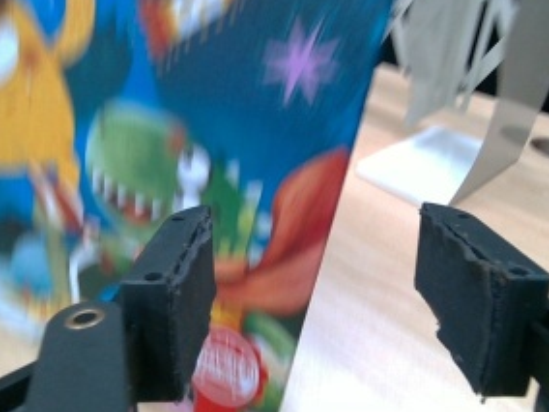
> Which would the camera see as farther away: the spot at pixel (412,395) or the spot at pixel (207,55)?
The spot at pixel (412,395)
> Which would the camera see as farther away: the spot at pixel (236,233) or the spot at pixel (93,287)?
The spot at pixel (93,287)
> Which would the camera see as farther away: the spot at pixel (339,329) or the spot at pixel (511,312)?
The spot at pixel (339,329)
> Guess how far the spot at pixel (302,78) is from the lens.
About 12.1 cm
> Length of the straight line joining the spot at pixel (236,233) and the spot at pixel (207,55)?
About 5.8 cm
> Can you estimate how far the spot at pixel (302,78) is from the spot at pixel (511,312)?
About 8.2 cm
